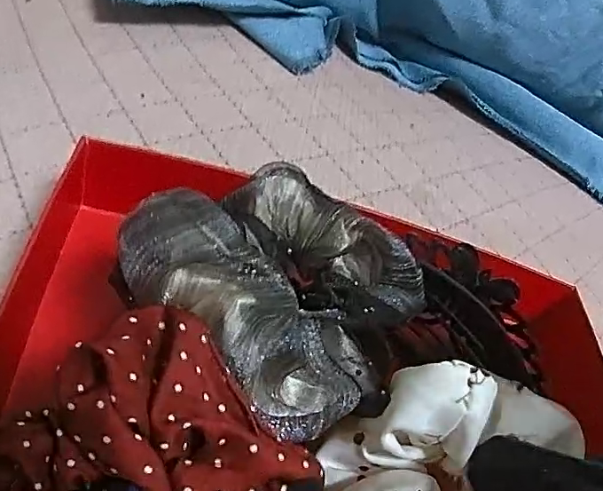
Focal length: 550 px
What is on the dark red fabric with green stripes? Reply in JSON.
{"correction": "The dark red fabric has white polka dots, not green stripes."}
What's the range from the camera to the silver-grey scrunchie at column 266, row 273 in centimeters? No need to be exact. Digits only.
14
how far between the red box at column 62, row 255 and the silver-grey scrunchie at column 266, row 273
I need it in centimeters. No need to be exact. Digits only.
9
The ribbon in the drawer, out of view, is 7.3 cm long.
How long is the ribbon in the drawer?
The ribbon in the drawer is 7.3 cm long.
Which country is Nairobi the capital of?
Kenya
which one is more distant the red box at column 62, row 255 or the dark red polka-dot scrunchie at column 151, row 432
red box
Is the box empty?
No, the box has hair accessories in it.
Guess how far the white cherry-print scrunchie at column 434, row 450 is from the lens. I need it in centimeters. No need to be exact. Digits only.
14
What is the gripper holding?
No gripper can be seen in the photo, and nothing appears to be held.
